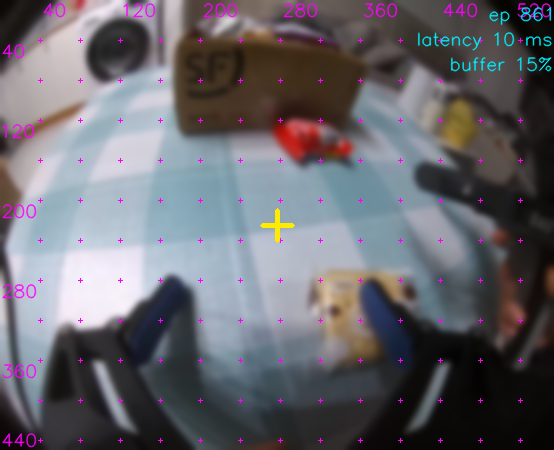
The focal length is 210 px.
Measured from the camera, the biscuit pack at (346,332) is 96mm away.
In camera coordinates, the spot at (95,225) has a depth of 140mm.
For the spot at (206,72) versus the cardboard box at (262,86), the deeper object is the cardboard box at (262,86).
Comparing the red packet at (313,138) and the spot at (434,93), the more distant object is the spot at (434,93).
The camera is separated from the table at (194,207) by 168mm.
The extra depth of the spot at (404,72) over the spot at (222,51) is 1068mm.
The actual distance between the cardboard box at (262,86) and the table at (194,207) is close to 135mm.
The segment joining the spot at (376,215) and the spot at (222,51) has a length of 211mm.
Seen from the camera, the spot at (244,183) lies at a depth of 190mm.
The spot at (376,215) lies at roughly 194mm from the camera.
